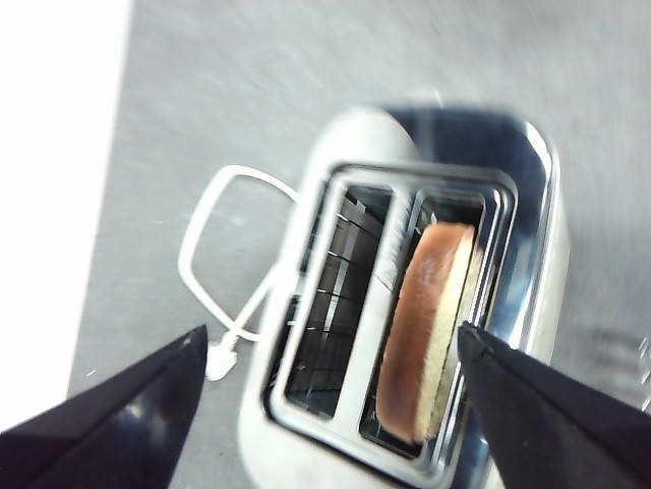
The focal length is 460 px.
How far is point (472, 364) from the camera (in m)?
0.119
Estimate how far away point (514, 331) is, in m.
0.228
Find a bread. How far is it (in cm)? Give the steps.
Location: (427, 326)
Endpoints: (399, 437), (444, 222)
Apparent size = √((444 - 399)² + (437 - 222)²) = 220 px
Actual size ≈ 11.4 cm
Distance from the camera = focal length × actual size / apparent size = 460 × 11.4 / 220 = 23.8 cm
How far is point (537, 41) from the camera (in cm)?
44.4
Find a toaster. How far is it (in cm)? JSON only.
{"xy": [306, 275], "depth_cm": 29.5}
